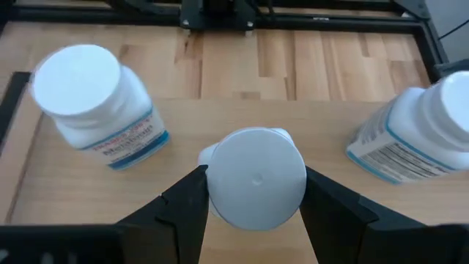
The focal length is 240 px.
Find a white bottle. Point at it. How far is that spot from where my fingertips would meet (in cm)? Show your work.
Where the fingertips would meet: at (254, 173), depth ≈ 10.9 cm
White bottle: at (89, 91), depth ≈ 11.0 cm
Ahead = object depth − fingertip depth = 11.0 − 10.9 = 0.1 cm
Right of the fingertips ≈ -7.7 cm
Down from the fingertips ≈ -3.8 cm
Straight-line distance = √(ahead² + right² + down²) = √(0.1² + (-7.7)² + (-3.8)²) = 8.6 cm
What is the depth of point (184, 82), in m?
0.376
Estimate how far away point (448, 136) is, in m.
0.129
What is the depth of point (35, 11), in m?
0.399
